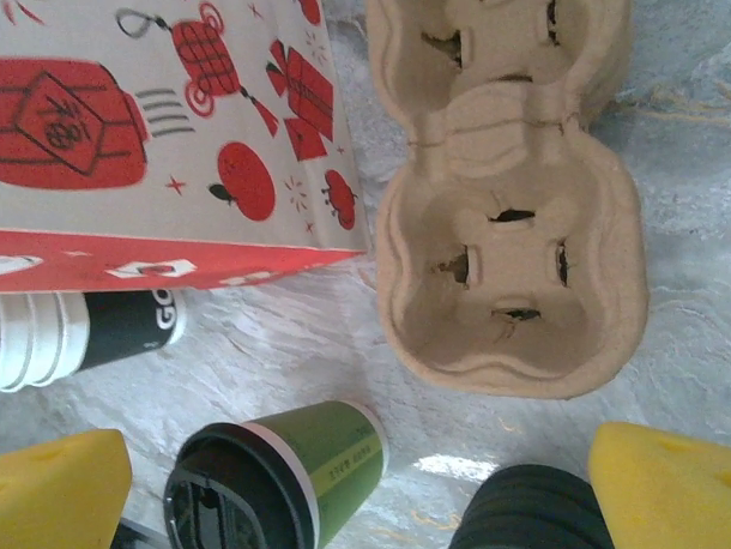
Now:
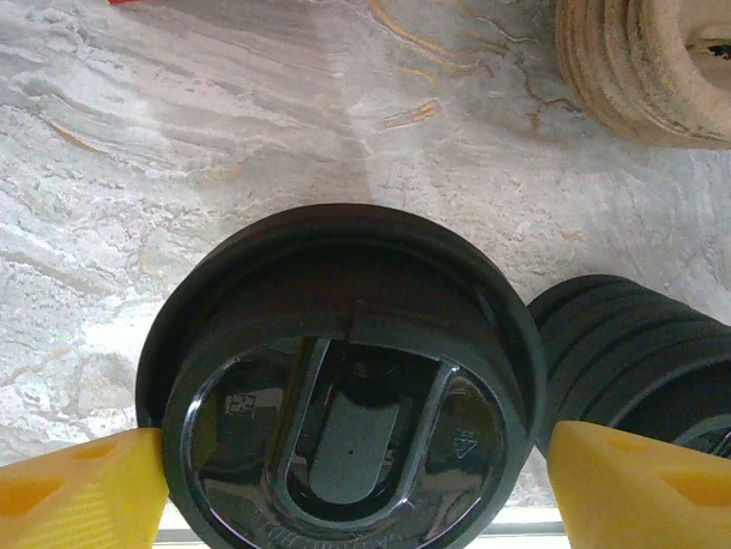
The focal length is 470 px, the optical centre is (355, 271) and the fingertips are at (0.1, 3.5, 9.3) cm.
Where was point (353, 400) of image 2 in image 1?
[204, 505]
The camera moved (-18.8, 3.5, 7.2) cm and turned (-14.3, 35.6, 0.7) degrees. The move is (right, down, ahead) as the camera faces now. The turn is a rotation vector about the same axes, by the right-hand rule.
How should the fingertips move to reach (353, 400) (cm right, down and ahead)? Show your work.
Match in image 1: (204, 505)
Lens distortion: small
With the camera's turn undone = (204, 505) rotated by (14.3, -35.6, -0.7) degrees = (-216, 457)
Disparity in x = -216 - 353 = -569 px
Pixels from centre = -216 - 355 = -571 px
Depth = (focal length * move right - pixels from centre * move ahead) / disparity = (470 * (-18.8) - (-571) * 7.2) / (-569) = (-8836 - (-4111.2)) / (-569) = -4724.8 / (-569) = 8.3 cm
Right of the camera = (x - centre x) * depth / focal length = (353 - 355) * 8.3 / 470 = 0.0 cm
Down from the camera = (y - centre y) * depth / focal length = (400 - 271) * 8.3 / 470 = 2.3 cm
Offset = (right, down, depth) - fingertips = (0.0, 2.3, 8.3) - (0.1, 3.5, 9.3) = (-0.1, -1.2, -1.0) cm
Between the fingers? maybe
